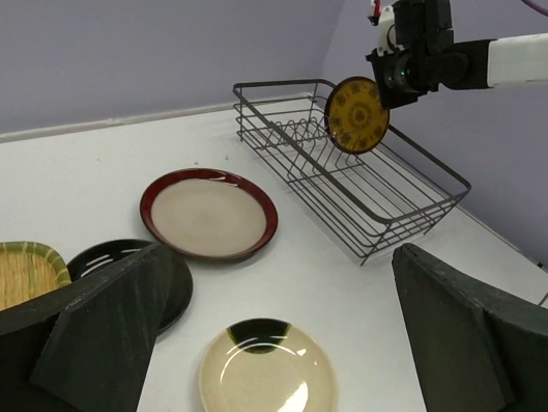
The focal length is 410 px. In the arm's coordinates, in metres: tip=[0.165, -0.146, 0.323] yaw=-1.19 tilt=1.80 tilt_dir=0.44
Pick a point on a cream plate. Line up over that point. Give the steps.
Cream plate: at (265, 386)
Spot straight below the gripper: below the picture
Gap right in the picture ≈ 0.052 m
Gap up in the picture ≈ 0.119 m
Picture right, in the arm's axes = (cos(yaw), sin(yaw)) = (cos(-1.19), sin(-1.19)) = (0.372, -0.928)
Picture up, in the arm's axes = (-sin(yaw), cos(yaw)) = (0.928, 0.372)
Move = gap right · picture right + gap up · picture up = 0.052 · (0.372, -0.928) + 0.119 · (0.928, 0.372) = (0.130, -0.004) m
Goal = tip + move = (0.165, -0.146) + (0.130, -0.004) = (0.295, -0.150) m
Length of the move = √(0.130² + (-0.004)²) = 0.130 m
Lined up before moving (within 0.02 m)? 0.130 ≥ 0.02, so no
